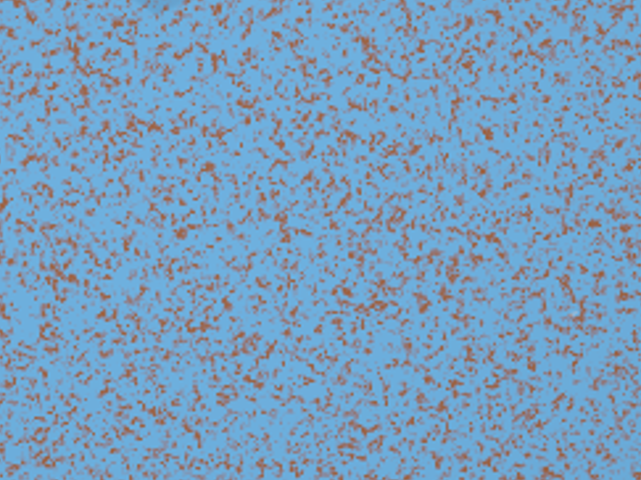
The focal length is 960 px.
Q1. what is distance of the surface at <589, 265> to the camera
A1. I'd say 7.4 inches.

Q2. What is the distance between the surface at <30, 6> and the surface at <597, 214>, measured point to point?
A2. approx 4.4 inches

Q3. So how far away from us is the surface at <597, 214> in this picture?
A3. It's roughly 7.3 inches from the lens.

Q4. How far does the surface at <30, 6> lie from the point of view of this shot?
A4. Depth: 6.9 inches.

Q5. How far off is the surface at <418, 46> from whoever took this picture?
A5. 7.1 inches or so.

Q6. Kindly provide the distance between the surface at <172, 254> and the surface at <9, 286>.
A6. ~1.2 inches

